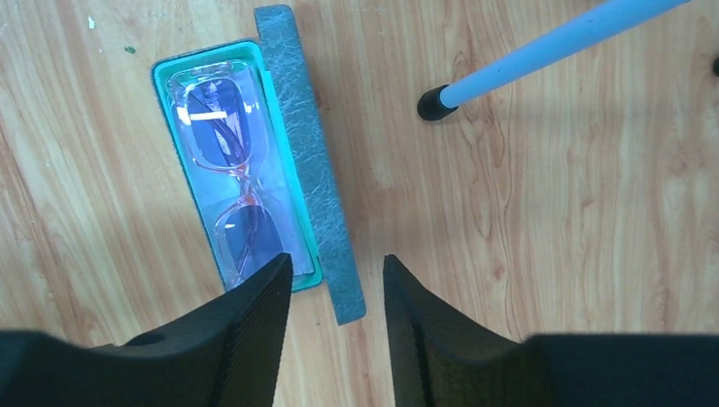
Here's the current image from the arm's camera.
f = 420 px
Question: Find the distance between pixel (51, 253) and the camera. I need it in centimeters.
Answer: roughly 26.9 centimetres

Question: How far apart are pixel (567, 373) and pixel (443, 76) in real space, point to point, in centimeters?
Answer: roughly 26.9 centimetres

Question: distance from pixel (542, 134) to pixel (621, 41), in centimeters?
Answer: roughly 8.2 centimetres

Question: Is pixel (621, 41) located more distant from the camera compared to pixel (585, 328)? Yes or no?
Answer: no

Question: In terms of depth, which comes first from the camera: pixel (567, 373) or pixel (542, 134)?
Answer: pixel (567, 373)

Question: Checking: how far is pixel (501, 50) from my camera right now, in centimeters?
Answer: roughly 28.1 centimetres

Question: From the camera, how far is pixel (443, 76), in centimeters?
Answer: roughly 28.0 centimetres

